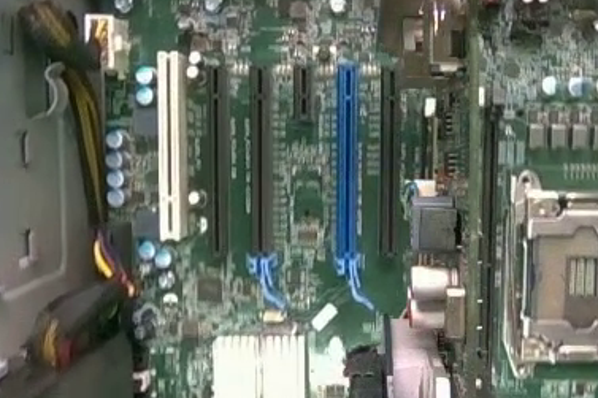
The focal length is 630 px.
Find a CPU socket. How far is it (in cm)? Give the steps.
Pixel: (579, 249)
Opposite edges: (578, 361), (581, 192)
Size in pixels = √((581 - 578)² + (361 - 192)²) = 169 px
True size ≈ 8.4 cm
Depth = focal length × true size / size in pixels = 630 × 8.4 / 169 = 31.3 cm
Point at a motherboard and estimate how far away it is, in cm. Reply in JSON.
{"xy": [294, 181], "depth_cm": 29.9}
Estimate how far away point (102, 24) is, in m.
0.267
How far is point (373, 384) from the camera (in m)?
0.131
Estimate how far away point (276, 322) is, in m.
0.302
